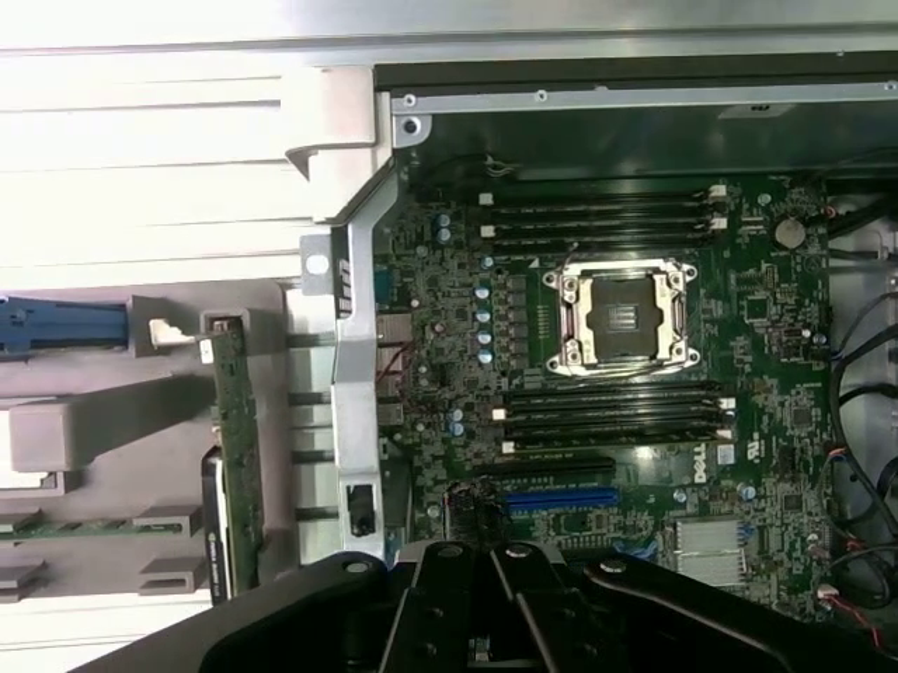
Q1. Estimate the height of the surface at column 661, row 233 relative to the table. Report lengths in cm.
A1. It's 1.6 cm up.

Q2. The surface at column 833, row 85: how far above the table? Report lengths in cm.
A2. Its height is 16.3 cm.

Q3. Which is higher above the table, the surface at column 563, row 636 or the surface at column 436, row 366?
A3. It's the surface at column 563, row 636.

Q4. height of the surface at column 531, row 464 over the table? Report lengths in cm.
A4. It's 1.8 cm up.

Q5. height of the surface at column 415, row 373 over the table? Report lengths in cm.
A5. Its height is 2.0 cm.

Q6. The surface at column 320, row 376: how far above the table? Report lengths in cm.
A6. It's 0.0 cm up.

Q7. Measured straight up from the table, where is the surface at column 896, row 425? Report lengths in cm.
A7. Its height is 0.0 cm.

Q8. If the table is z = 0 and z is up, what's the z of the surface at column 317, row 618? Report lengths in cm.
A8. Its height is 28.7 cm.

